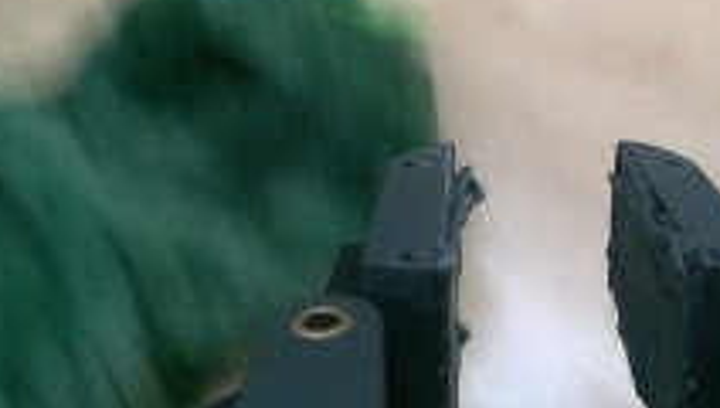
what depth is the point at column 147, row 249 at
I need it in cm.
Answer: Somewhere near 17.9 cm.
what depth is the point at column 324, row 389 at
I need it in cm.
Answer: Somewhere near 6.2 cm.
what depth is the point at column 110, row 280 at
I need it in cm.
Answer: Somewhere near 17.9 cm.
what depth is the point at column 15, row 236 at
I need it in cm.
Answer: Somewhere near 19.0 cm.
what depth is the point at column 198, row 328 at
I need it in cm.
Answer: Somewhere near 17.0 cm.
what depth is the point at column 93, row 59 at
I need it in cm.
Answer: Somewhere near 20.7 cm.
